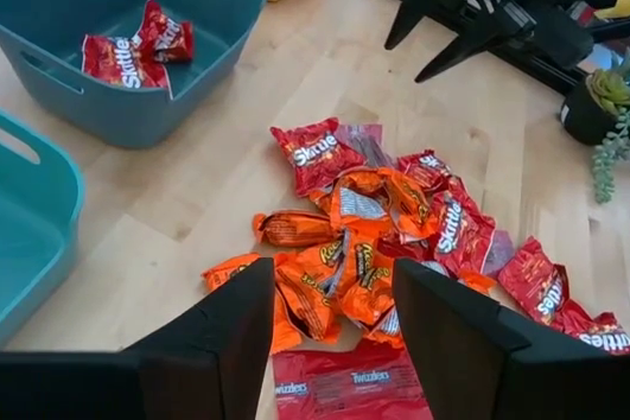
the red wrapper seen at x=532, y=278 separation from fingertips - 33.3 cm
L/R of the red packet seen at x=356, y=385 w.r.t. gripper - right
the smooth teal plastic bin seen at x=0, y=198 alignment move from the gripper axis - 21.3 cm to the left, then 2.5 cm down
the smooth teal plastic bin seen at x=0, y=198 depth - 25.7 cm
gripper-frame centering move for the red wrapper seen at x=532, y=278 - 21.0 cm to the right, then 12.9 cm down
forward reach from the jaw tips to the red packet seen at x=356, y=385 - 10.7 cm
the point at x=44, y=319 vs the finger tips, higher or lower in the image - lower
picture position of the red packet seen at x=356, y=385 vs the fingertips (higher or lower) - lower
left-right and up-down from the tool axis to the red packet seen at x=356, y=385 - 2.8 cm to the right, then 14.3 cm down
